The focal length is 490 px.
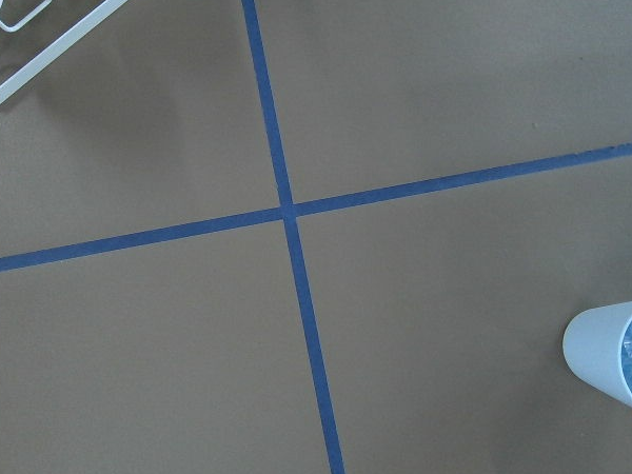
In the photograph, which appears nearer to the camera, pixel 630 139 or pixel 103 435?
pixel 103 435

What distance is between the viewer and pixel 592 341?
32.5cm

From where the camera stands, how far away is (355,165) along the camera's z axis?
1.243ft

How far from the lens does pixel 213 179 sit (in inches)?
14.67

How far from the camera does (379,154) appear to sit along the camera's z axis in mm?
381

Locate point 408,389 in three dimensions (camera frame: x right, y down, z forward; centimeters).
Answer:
(6.9, 11.3, 36.2)

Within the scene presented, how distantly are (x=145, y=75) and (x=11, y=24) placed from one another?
10.9 cm

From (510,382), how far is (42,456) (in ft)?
1.127

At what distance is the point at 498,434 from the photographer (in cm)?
36.2

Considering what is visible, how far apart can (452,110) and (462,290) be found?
0.142m

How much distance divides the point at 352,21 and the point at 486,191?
17.1 cm

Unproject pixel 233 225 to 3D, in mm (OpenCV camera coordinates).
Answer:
(-62, -8, 369)

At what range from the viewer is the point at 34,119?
1.220 feet

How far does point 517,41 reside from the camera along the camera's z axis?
39.6 centimetres

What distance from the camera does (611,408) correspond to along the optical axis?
368 millimetres

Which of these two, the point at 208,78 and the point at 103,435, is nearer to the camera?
the point at 103,435

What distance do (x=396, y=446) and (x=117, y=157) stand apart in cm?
29.9

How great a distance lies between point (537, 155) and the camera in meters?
0.386

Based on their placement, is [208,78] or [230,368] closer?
[230,368]

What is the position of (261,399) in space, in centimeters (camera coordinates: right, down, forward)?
(-4.0, 11.9, 35.6)

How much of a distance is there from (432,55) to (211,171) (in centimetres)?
19.8
